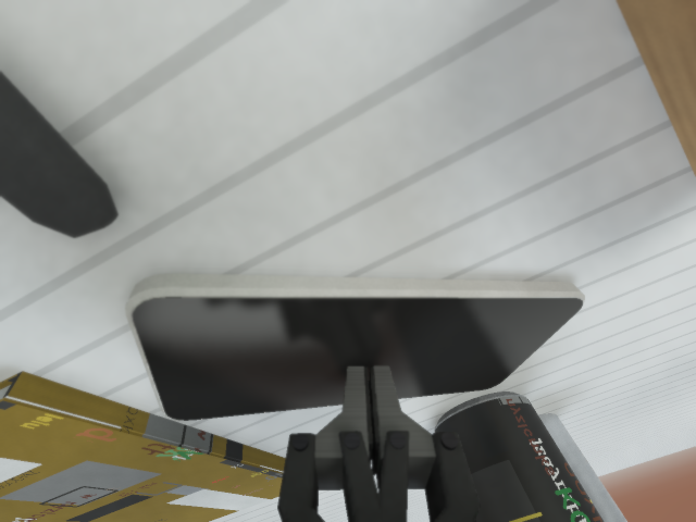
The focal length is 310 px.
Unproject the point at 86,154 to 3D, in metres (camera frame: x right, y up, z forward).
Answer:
(-0.051, 0.020, 0.060)

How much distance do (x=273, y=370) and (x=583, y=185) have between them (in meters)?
0.115

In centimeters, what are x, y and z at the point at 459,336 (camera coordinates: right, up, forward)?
(4.3, -2.9, 12.0)

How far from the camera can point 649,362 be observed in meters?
0.215

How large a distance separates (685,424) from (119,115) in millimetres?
688

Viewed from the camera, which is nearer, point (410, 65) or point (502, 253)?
point (410, 65)

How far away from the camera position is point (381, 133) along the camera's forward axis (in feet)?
0.224

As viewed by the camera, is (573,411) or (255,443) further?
(573,411)

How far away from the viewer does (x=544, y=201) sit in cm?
9.2

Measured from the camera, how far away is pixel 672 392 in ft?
0.941

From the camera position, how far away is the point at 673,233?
11.6cm

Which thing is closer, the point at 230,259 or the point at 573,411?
the point at 230,259

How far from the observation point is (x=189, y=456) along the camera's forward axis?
14.5 cm

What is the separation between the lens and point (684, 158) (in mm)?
91

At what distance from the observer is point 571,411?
0.862ft

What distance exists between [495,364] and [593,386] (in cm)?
14.4

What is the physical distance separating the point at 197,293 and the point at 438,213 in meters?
0.068

